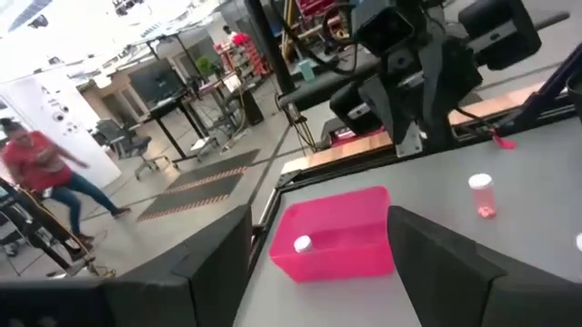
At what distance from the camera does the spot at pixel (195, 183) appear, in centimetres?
It's about 361.2cm away.

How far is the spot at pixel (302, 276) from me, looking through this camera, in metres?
Looks like 0.452m.

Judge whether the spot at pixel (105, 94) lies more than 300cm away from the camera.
yep

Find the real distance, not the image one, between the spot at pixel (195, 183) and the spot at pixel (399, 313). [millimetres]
Around 3524mm, point to point.

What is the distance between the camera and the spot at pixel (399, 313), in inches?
Somewhere near 13.8in.

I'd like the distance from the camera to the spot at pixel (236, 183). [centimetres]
It's 306.1cm away.

